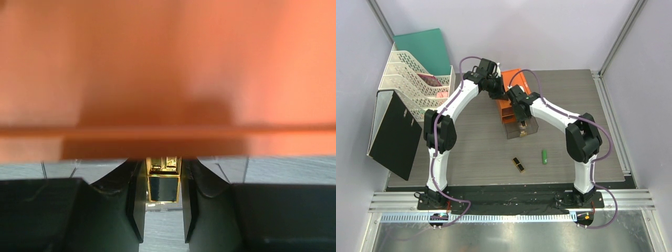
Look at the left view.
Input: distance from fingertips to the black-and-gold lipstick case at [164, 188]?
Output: 27 millimeters.
